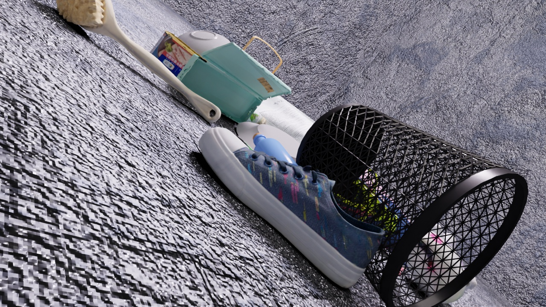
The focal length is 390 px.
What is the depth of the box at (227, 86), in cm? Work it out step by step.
Endpoints: (177, 76), (291, 92)
True size: about 20.4 cm
Size in pixels = sqrt((291 - 177)^2 + (92 - 76)^2) = 115 px
Depth = focal length * true size / size in pixels = 390 * 20.4 / 115 = 69.2 cm
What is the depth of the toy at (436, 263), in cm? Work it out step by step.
Endpoints: (419, 241), (461, 296)
True size: about 13.0 cm
Size in pixels = sqrt((461 - 419)^2 + (296 - 241)^2) = 69 px
Depth = focal length * true size / size in pixels = 390 * 13.0 / 69 = 73.5 cm
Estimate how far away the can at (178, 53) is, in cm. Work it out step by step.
Endpoints: (150, 51), (199, 57)
True size: about 8.9 cm
Size in pixels = sqrt((199 - 150)^2 + (57 - 51)^2) = 49 px
Depth = focal length * true size / size in pixels = 390 * 8.9 / 49 = 70.8 cm
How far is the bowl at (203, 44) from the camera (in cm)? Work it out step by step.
Endpoints: (178, 36), (230, 42)
True size: about 10.6 cm
Size in pixels = sqrt((230 - 178)^2 + (42 - 36)^2) = 52 px
Depth = focal length * true size / size in pixels = 390 * 10.6 / 52 = 79.5 cm
